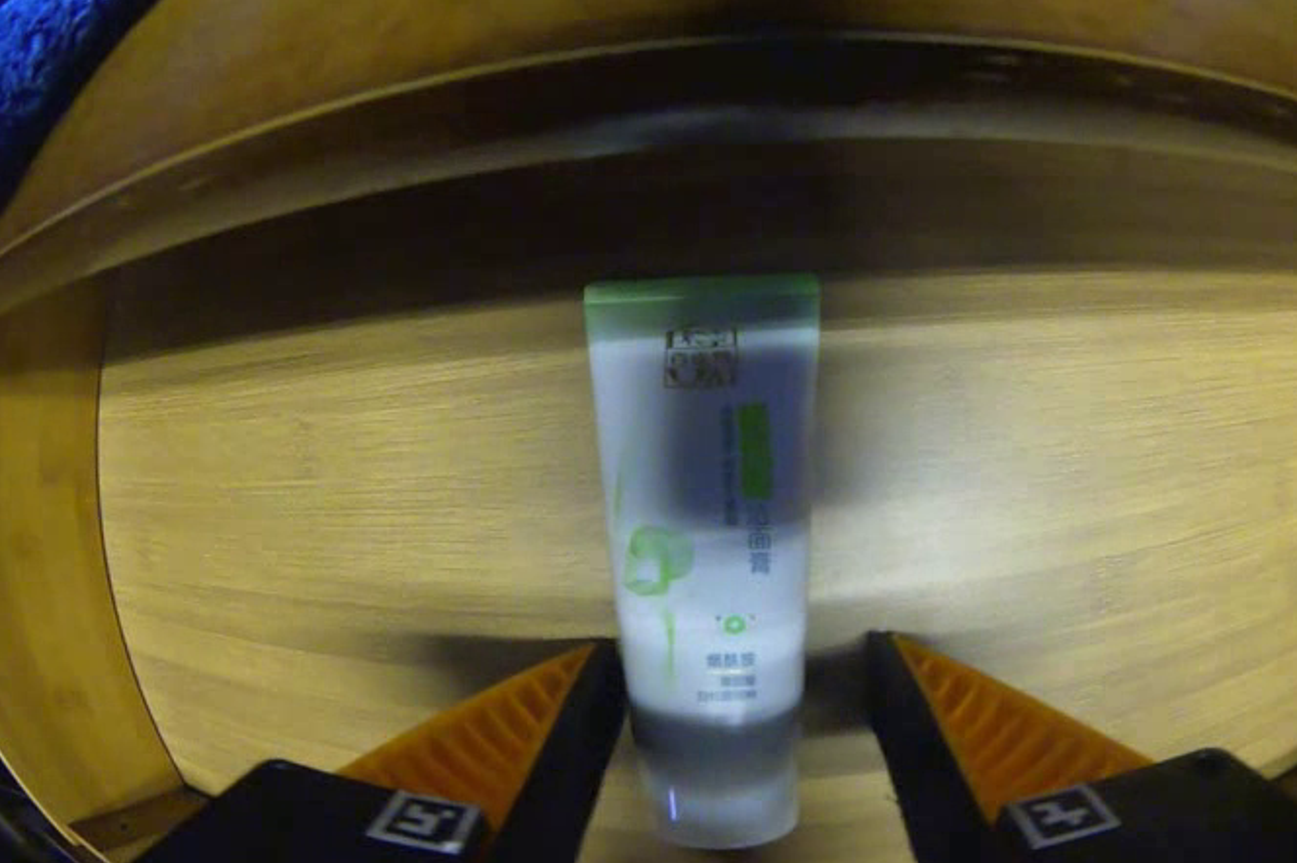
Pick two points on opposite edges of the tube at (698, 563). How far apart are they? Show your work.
Actual size ~ 3.4 cm
Opposite edges: (614, 563), (807, 563)
Size in pixels = 807 - 614 = 193 px
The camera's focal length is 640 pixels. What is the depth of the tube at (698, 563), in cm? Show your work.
Distance = focal length * actual size / size in pixels = 640 * 3.4 / 193 = 11.3 cm
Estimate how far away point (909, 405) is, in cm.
13.0
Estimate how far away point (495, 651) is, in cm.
13.5
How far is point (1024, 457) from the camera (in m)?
0.131
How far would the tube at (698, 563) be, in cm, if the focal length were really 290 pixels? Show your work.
Distance = focal length * actual size / size in pixels = 290 * 3.4 / 193 = 5.1 cm
